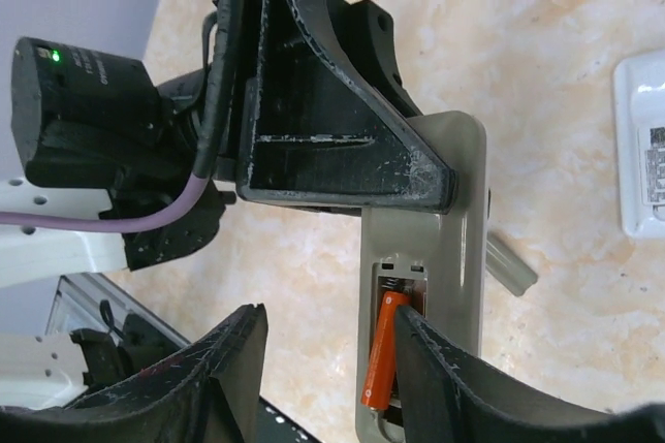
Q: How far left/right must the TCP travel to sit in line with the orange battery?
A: It's 0.020 meters right.
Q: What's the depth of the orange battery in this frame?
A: 0.161 meters, roughly.
